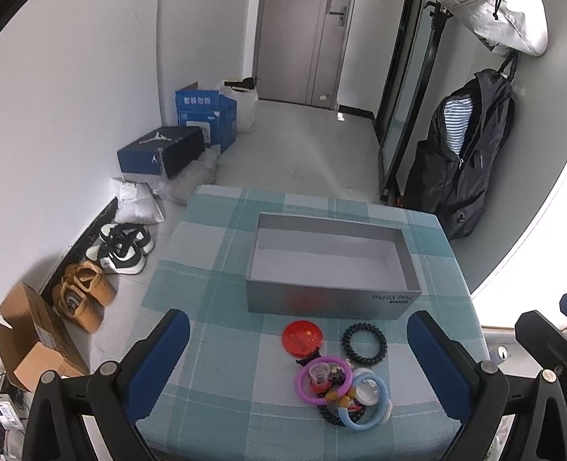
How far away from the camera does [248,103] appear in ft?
4.783

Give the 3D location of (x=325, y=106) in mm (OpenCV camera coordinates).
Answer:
(403, -1231, 2297)

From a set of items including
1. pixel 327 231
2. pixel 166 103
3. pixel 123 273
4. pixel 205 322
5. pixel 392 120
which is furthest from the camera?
pixel 392 120

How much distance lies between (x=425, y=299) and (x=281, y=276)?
19.7 cm

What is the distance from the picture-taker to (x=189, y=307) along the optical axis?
0.876ft

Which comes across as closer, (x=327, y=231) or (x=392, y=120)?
(x=327, y=231)

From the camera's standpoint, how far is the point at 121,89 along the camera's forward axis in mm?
795

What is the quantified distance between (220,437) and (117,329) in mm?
646

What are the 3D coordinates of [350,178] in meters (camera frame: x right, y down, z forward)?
(0.362, -0.288, 1.346)

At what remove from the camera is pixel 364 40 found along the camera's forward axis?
1.748 metres

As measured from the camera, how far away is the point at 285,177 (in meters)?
1.285

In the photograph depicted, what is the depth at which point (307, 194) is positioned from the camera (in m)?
1.196

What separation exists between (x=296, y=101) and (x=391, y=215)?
7.501 feet

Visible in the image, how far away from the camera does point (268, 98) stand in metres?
2.354

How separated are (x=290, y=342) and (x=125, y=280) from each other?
74.5 centimetres

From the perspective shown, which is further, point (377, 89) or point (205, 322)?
point (377, 89)

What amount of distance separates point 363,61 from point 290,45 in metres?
0.684

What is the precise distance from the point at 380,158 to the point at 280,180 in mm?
694

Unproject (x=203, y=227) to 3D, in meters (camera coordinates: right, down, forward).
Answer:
(-0.116, -0.005, 0.358)

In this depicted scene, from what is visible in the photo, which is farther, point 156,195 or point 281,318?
point 156,195

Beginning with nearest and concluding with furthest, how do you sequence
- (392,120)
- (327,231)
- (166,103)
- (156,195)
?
(327,231) < (156,195) < (166,103) < (392,120)

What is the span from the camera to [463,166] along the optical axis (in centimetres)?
44.4

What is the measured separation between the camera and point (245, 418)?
0.618ft
